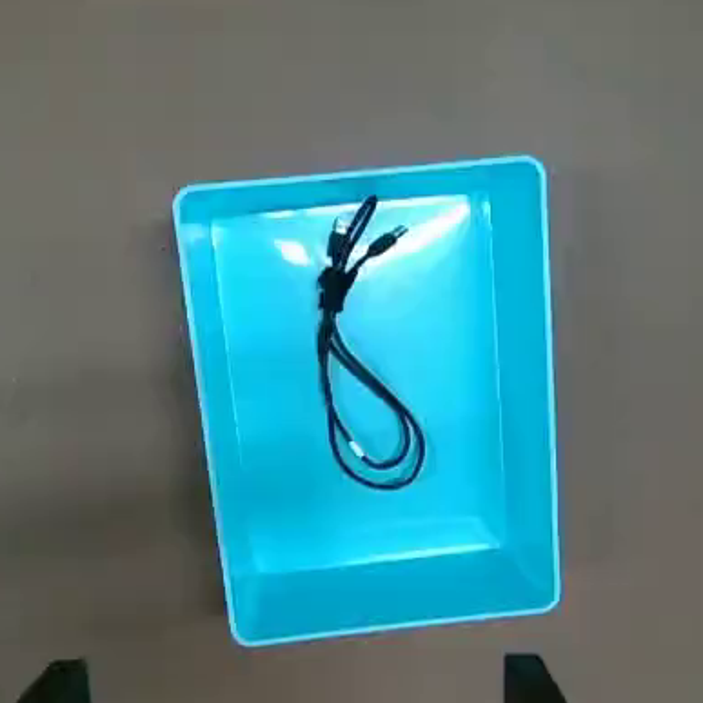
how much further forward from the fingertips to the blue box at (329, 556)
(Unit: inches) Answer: 17.0 inches
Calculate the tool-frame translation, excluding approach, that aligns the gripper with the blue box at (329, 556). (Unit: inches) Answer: left 0.1 inches, then down 4.6 inches
